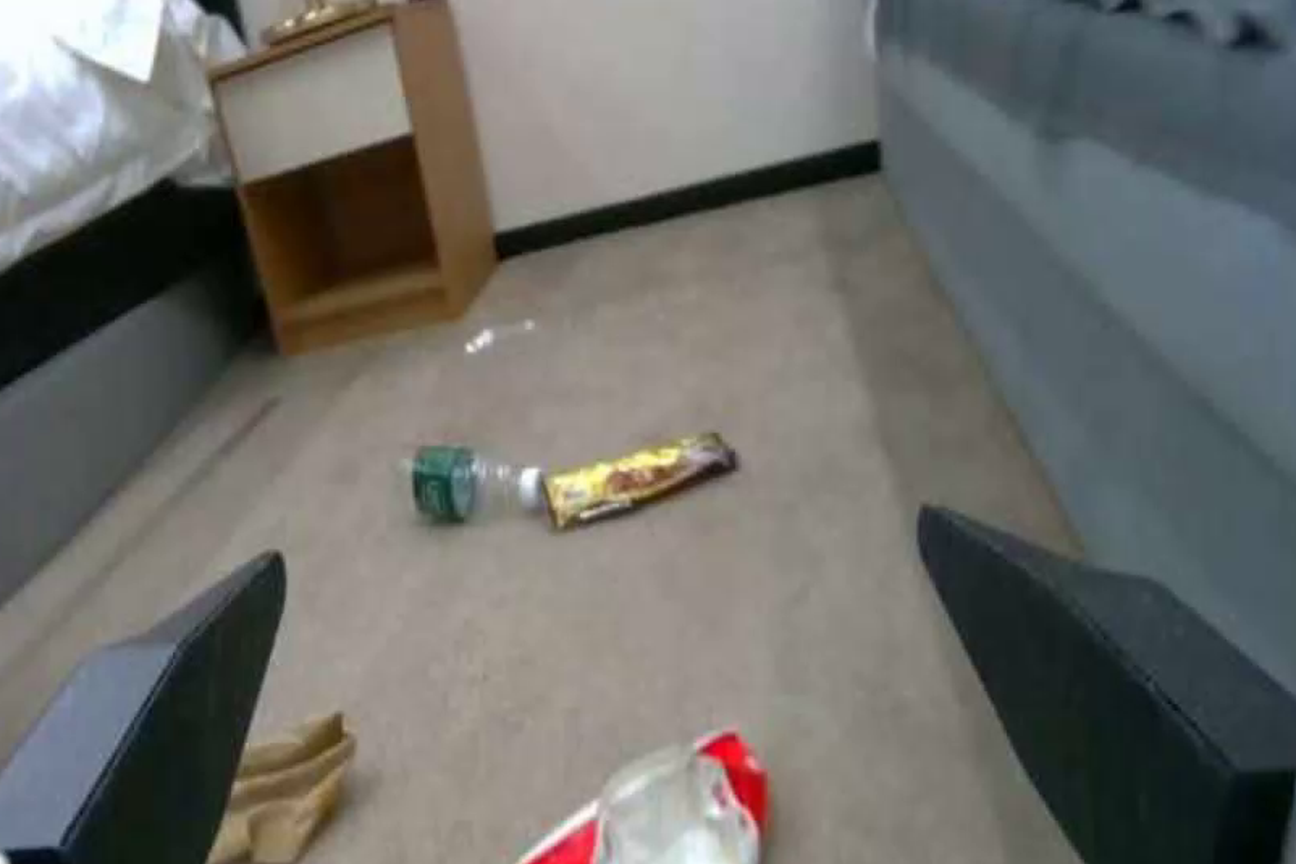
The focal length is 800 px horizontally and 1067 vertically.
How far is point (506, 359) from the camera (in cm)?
130.0
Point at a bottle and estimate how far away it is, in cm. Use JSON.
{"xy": [458, 485], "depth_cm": 88.9}
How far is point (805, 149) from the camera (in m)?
1.626
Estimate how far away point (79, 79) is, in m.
1.223
